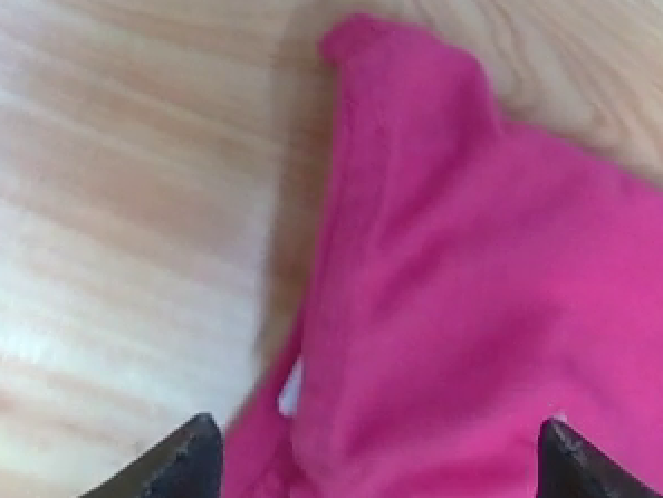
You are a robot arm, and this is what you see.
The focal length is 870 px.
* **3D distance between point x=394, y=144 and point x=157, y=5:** 0.06 metres.
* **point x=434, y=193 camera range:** 0.22 metres.
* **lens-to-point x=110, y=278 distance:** 0.21 metres.
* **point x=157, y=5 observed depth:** 0.20 metres.
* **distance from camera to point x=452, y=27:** 0.22 metres.
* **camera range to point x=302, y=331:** 0.23 metres.
